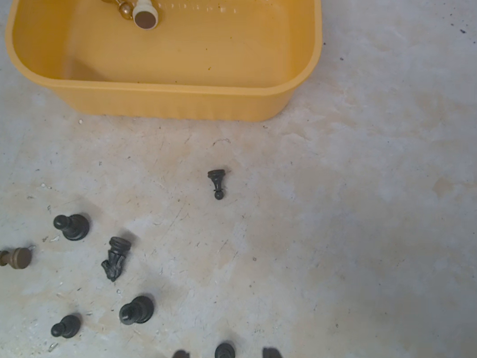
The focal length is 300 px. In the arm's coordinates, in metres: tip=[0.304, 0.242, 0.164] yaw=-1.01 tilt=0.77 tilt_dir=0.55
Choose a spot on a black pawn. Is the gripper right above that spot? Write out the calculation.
Black pawn: pixel (224, 351)
Where the gripper would land: (227, 308)
Error right in the picture ≈ -0.003 m
Error up in the picture ≈ -0.029 m
Picture right, in the arm's axes = (cos(yaw), sin(yaw)) = (cos(-1.01), sin(-1.01)) = (0.532, -0.847)
Picture up, in the arm's axes = (-sin(yaw), cos(yaw)) = (0.847, 0.532)
Move = error right · picture right + error up · picture up = -0.003 · (0.532, -0.847) + (-0.029) · (0.847, 0.532) = (-0.026, -0.013) m
Target = tip + move = (0.304, 0.242) + (-0.026, -0.013) = (0.278, 0.229) m
Distance to move = √((-0.026)² + (-0.013)²) = 0.029 m
Lined up (within 0.02 m)? 0.029 ≥ 0.02, so no
